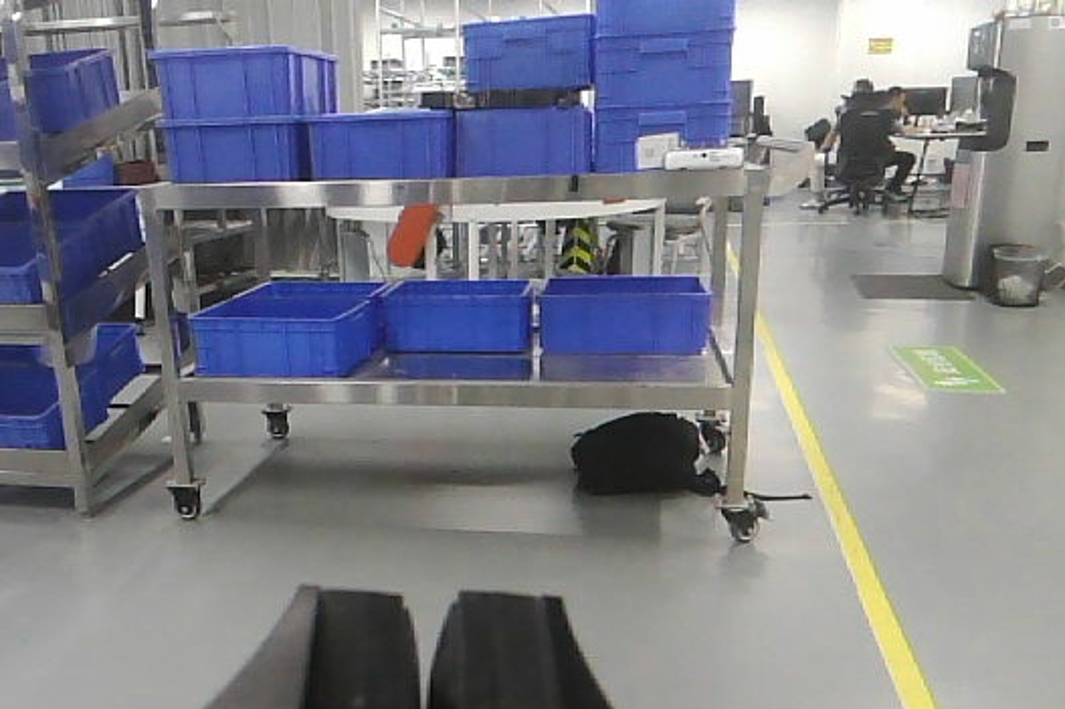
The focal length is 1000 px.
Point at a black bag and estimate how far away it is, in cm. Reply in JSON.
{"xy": [645, 455], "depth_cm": 255.8}
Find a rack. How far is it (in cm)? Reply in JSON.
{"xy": [33, 158], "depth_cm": 233.1}
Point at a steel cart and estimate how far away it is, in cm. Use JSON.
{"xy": [461, 196], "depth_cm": 223.5}
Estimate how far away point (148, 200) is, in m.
2.333
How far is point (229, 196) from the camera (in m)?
2.299
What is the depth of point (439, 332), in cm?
263.5
